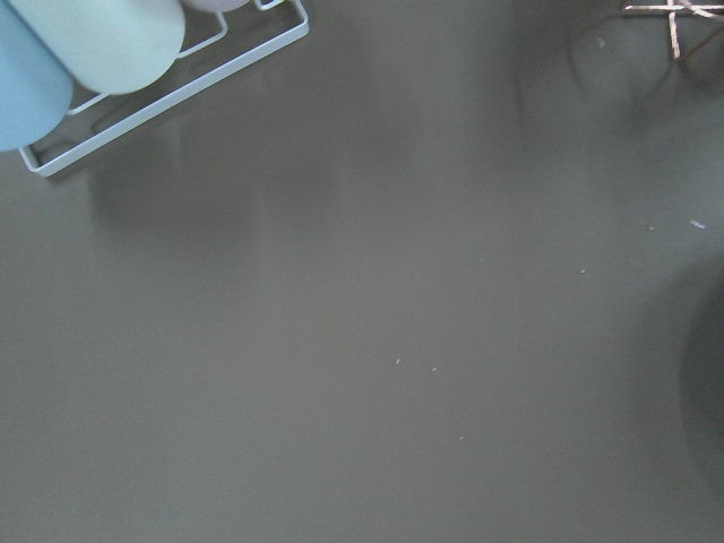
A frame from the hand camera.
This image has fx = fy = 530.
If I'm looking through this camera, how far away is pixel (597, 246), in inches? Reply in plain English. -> Measured from the camera, pixel (597, 246) is 16.3 inches away.
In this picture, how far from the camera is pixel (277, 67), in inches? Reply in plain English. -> Along the camera's viewing axis, pixel (277, 67) is 16.6 inches out.
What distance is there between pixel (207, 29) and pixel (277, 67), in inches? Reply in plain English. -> The distance separating pixel (207, 29) and pixel (277, 67) is roughly 2.5 inches.
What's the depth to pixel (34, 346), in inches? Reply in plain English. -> From where the picture was taken, pixel (34, 346) is about 14.9 inches away.
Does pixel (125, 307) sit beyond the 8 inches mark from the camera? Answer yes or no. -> Yes.
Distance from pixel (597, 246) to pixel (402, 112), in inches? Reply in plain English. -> Going straight from pixel (402, 112) to pixel (597, 246) covers 7.4 inches.
